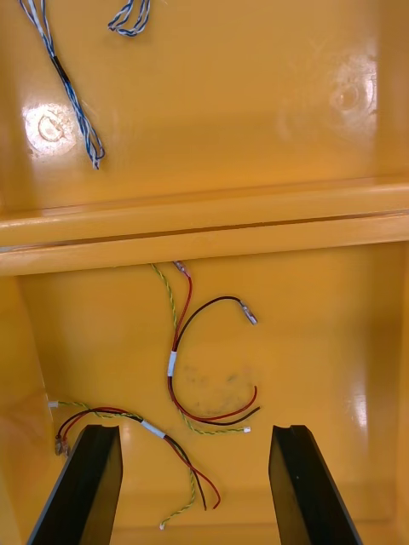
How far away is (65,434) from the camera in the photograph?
11.71 inches

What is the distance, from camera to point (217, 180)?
0.802 feet

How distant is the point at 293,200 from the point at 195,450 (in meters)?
0.238

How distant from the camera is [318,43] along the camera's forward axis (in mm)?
221

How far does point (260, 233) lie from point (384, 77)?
148 millimetres

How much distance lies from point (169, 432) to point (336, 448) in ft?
0.486

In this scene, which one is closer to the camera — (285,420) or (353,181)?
(353,181)

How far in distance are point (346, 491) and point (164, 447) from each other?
17.3 cm

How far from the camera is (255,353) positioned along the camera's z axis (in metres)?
0.277

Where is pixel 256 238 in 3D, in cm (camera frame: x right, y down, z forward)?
(3.3, -1.9, 18.9)

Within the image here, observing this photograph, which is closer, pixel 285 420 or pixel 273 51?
pixel 273 51

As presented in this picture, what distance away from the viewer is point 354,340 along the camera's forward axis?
0.272 metres

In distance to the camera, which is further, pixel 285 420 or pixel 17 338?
pixel 285 420

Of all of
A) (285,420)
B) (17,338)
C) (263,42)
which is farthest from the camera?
(285,420)

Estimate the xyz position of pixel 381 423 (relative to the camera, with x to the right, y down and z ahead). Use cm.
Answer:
(16.0, 13.2, 28.9)

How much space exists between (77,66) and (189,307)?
191 mm

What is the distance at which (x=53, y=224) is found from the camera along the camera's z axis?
19.1 cm

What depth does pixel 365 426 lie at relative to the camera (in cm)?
29.0

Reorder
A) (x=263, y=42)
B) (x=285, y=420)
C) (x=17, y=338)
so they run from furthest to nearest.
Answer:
(x=285, y=420), (x=17, y=338), (x=263, y=42)

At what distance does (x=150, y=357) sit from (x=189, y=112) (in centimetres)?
19.2

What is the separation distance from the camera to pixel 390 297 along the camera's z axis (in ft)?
0.863

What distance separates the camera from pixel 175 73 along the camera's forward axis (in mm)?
228

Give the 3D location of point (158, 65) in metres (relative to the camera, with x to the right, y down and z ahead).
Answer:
(-0.026, -0.141, 0.227)
